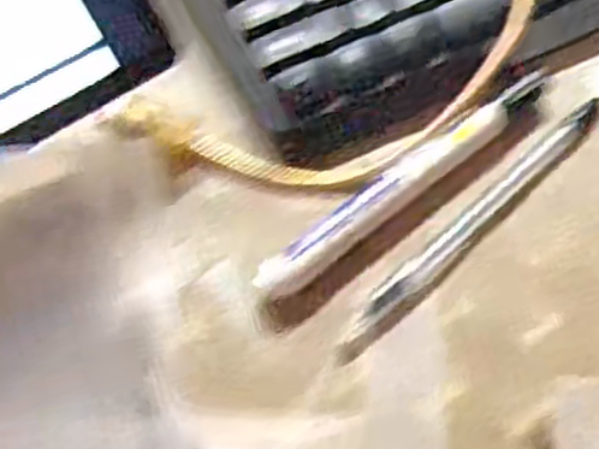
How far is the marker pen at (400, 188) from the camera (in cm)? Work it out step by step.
Edge pixels: (258, 294), (545, 80)
True size across the line of sight ~ 13.9 cm
Apparent size = sqrt((545 - 258)**2 + (294 - 80)**2) = 358 px
Focal length ~ 900 px
Depth = focal length * true size / apparent size = 900 * 13.9 / 358 = 34.9 cm
